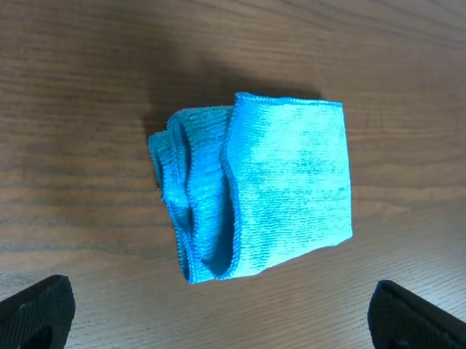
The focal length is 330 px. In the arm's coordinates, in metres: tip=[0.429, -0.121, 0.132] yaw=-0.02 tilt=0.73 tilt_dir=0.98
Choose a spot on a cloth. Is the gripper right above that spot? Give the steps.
Cloth: at (250, 160)
Spot straight below the gripper: (127, 253)
Error right in the picture ≈ 0.071 m
Error up in the picture ≈ 0.063 m
Picture right, in the arm's axes = (cos(yaw), sin(yaw)) = (cos(-0.02), sin(-0.02)) = (1.000, -0.020)
Picture up, in the arm's axes = (-sin(yaw), cos(yaw)) = (0.020, 1.000)
Move = error right × picture right + error up × picture up = 0.071 × (1.000, -0.020) + 0.063 × (0.020, 1.000) = (0.072, 0.062) m
New position = tip + move = (0.429, -0.121) + (0.072, 0.062) = (0.501, -0.059) m
Distance to move = √(0.072² + 0.062²) = 0.095 m
Lined up (within 0.02 m)? 0.095 ≥ 0.02, so no
